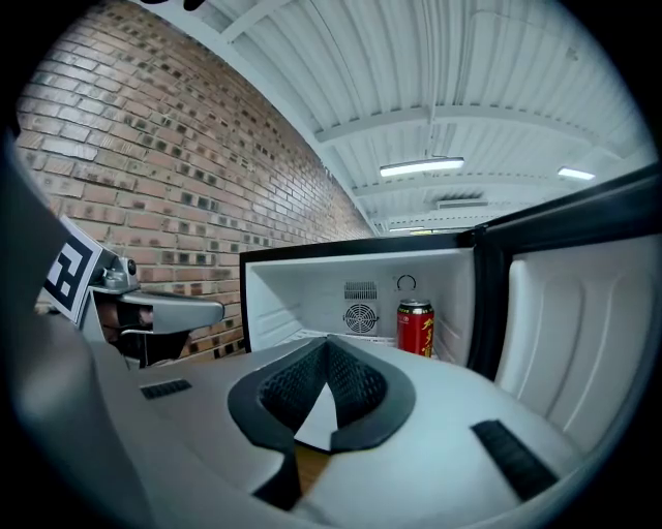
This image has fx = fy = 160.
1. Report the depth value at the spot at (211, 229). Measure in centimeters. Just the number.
57.1
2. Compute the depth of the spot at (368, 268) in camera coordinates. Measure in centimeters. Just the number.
40.8
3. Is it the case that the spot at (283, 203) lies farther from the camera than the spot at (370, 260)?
yes
